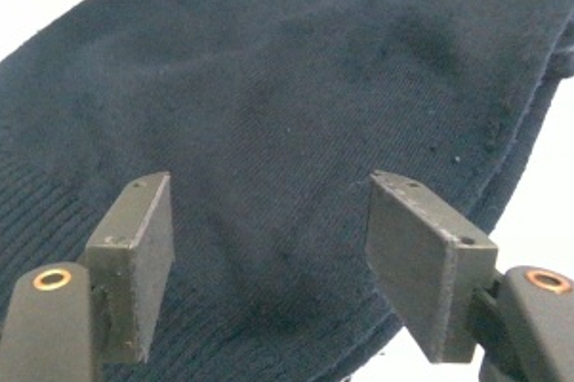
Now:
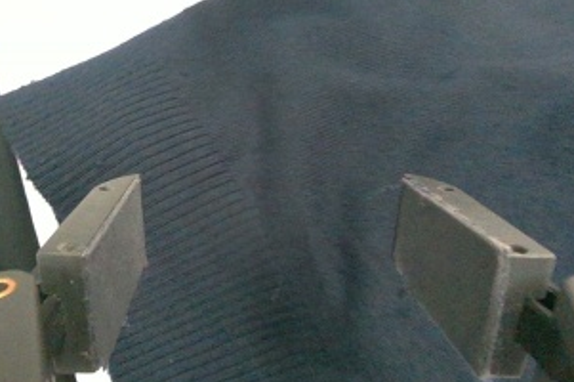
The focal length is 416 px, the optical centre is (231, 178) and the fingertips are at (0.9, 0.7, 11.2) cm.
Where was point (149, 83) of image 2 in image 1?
out of view
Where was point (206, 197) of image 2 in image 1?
[63, 233]
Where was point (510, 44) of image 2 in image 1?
out of view
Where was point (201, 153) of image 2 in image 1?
[42, 193]
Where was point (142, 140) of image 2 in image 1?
out of view
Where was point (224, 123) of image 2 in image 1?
[58, 156]
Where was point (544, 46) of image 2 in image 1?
out of view
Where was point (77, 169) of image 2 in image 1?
out of view
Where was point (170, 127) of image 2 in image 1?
[2, 180]
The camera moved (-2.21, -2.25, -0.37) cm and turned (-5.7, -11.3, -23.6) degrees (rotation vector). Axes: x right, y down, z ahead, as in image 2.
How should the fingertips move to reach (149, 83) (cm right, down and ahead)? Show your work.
In image 1: out of view, so can't triangulate
Depth by eye ≈ 19.1 cm
Right of the camera = (x - centre x) × depth / focal length = (149 - 231) × 19.1 / 416 = -3.8 cm
Down from the camera = (y - centre y) × depth / focal length = (83 - 178) × 19.1 / 416 = -4.4 cm
Offset = (right, down, depth) - fingertips = (-3.8, -4.4, 19.1) - (0.9, 0.7, 11.2) = (-4.7, -5.1, 7.9) cm
Between the fingers? no
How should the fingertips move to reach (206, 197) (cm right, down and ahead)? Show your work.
In image 1: (63, 233)
Lens distortion: small
With the camera's turn undone = (63, 233) rotated by (5.7, 11.3, 23.6) degrees = (151, 139)
Shift in y = 139 - 197 = -58 px
Pixels from centre = 139 - 178 = -39 px
Depth = (focal length × move down - pixels from centre × move ahead) / shift = (416 × (-2.25) - (-39) × (-0.37)) / (-58) = (-936 - 14.43) / (-58) = -950.43 / (-58) = 16.4 cm
Right of the camera = (x - centre x) × depth / focal length = (206 - 231) × 16.4 / 416 = -1.0 cm
Down from the camera = (y - centre y) × depth / focal length = (197 - 178) × 16.4 / 416 = 0.7 cm
Offset = (right, down, depth) - fingertips = (-1.0, 0.7, 16.4) - (0.9, 0.7, 11.2) = (-1.9, 0.0, 5.2) cm
Between the fingers? no
